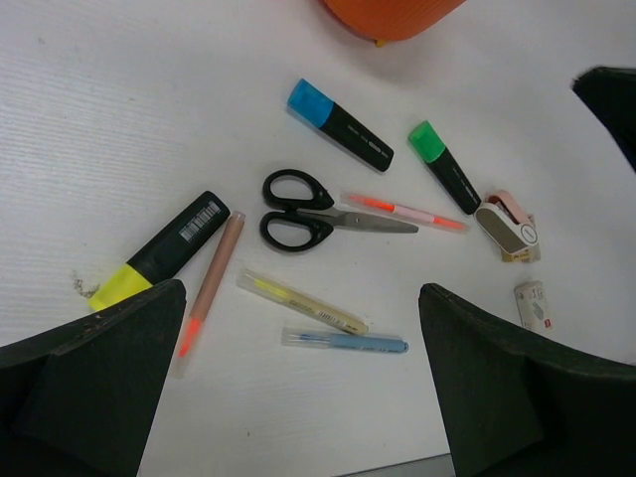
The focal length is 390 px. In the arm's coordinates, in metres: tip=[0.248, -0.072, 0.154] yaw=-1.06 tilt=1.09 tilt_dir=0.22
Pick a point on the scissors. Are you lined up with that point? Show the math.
Scissors: at (316, 214)
Where the gripper would land if it went straight down: (209, 291)
Error right in the picture ≈ 0.083 m
Error up in the picture ≈ 0.062 m
Picture right, in the arm's axes = (cos(yaw), sin(yaw)) = (cos(-1.06), sin(-1.06)) = (0.489, -0.872)
Picture up, in the arm's axes = (-sin(yaw), cos(yaw)) = (0.872, 0.489)
Move = error right · picture right + error up · picture up = 0.083 · (0.489, -0.872) + 0.062 · (0.872, 0.489) = (0.095, -0.042) m
Target = tip + move = (0.248, -0.072) + (0.095, -0.042) = (0.343, -0.114) m
Length of the move = √(0.095² + (-0.042)²) = 0.104 m
Lined up (within 0.02 m)? 0.104 ≥ 0.02, so no
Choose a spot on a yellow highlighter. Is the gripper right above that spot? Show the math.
Yellow highlighter: at (250, 280)
Where the gripper would land if it went straight down: (209, 291)
Error right in the picture ≈ 0.030 m
Error up in the picture ≈ 0.008 m
Picture right, in the arm's axes = (cos(yaw), sin(yaw)) = (cos(-1.06), sin(-1.06)) = (0.489, -0.872)
Picture up, in the arm's axes = (-sin(yaw), cos(yaw)) = (0.872, 0.489)
Move = error right · picture right + error up · picture up = 0.030 · (0.489, -0.872) + 0.008 · (0.872, 0.489) = (0.022, -0.022) m
Target = tip + move = (0.248, -0.072) + (0.022, -0.022) = (0.270, -0.094) m
Length of the move = √(0.022² + (-0.022)²) = 0.031 m
Lined up (within 0.02 m)? 0.031 ≥ 0.02, so no
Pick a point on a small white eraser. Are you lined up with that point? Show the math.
Small white eraser: at (529, 293)
Where the gripper would land if it went straight down: (209, 291)
Error right in the picture ≈ 0.340 m
Error up in the picture ≈ 0.002 m
Picture right, in the arm's axes = (cos(yaw), sin(yaw)) = (cos(-1.06), sin(-1.06)) = (0.489, -0.872)
Picture up, in the arm's axes = (-sin(yaw), cos(yaw)) = (0.872, 0.489)
Move = error right · picture right + error up · picture up = 0.340 · (0.489, -0.872) + 0.002 · (0.872, 0.489) = (0.168, -0.296) m
Target = tip + move = (0.248, -0.072) + (0.168, -0.296) = (0.416, -0.368) m
Length of the move = √(0.168² + (-0.296)²) = 0.340 m
Lined up (within 0.02 m)? 0.340 ≥ 0.02, so no
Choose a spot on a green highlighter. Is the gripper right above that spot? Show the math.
Green highlighter: at (424, 139)
Where the gripper would land if it went straight down: (209, 291)
Error right in the picture ≈ 0.190 m
Error up in the picture ≈ 0.143 m
Picture right, in the arm's axes = (cos(yaw), sin(yaw)) = (cos(-1.06), sin(-1.06)) = (0.489, -0.872)
Picture up, in the arm's axes = (-sin(yaw), cos(yaw)) = (0.872, 0.489)
Move = error right · picture right + error up · picture up = 0.190 · (0.489, -0.872) + 0.143 · (0.872, 0.489) = (0.218, -0.096) m
Target = tip + move = (0.248, -0.072) + (0.218, -0.096) = (0.466, -0.168) m
Length of the move = √(0.218² + (-0.096)²) = 0.238 m
Lined up (within 0.02 m)? 0.238 ≥ 0.02, so no
